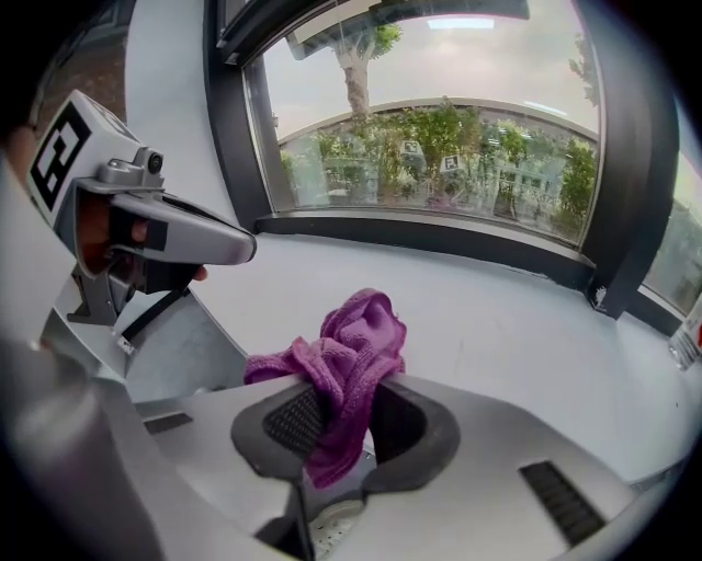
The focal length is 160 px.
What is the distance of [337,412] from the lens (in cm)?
7.6

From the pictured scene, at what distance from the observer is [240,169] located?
41.1 cm

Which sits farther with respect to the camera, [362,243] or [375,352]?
[362,243]

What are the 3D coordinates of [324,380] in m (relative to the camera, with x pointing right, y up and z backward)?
(-0.014, -0.050, -0.079)

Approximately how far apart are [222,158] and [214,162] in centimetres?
3.7

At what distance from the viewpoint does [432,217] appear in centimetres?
29.1

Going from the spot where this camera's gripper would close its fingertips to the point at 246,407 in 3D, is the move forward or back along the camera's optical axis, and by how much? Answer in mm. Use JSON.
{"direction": "back", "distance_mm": 56}

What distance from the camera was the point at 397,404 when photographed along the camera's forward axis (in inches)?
2.63

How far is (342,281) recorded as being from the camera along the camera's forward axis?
0.854 feet

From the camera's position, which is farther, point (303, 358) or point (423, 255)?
point (423, 255)

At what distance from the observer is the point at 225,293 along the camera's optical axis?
10.89 inches

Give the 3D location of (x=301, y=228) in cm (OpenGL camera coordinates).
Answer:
(-13.6, 15.6, -43.5)

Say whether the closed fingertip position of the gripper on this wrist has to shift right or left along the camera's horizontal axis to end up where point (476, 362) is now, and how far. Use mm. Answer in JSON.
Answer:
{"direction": "right", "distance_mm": 131}

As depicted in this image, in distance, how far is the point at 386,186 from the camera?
1.164ft

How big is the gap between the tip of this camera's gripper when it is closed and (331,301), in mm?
125

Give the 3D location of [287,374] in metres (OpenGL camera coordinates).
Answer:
(-0.038, -0.054, -0.090)

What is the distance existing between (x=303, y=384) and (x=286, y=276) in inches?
9.58

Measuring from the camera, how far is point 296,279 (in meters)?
0.280

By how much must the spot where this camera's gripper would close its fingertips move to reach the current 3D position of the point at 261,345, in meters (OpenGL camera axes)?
(-0.101, -0.021, -0.074)

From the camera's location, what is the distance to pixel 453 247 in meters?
0.260

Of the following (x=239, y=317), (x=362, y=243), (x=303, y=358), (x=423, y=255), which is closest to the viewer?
(x=303, y=358)

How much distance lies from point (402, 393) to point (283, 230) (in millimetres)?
521

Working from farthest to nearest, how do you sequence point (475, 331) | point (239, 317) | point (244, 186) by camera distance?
1. point (244, 186)
2. point (239, 317)
3. point (475, 331)

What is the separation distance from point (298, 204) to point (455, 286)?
1.764 feet

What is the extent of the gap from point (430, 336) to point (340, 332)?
0.112m

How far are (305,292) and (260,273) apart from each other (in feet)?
0.447

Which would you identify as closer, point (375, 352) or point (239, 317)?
point (375, 352)
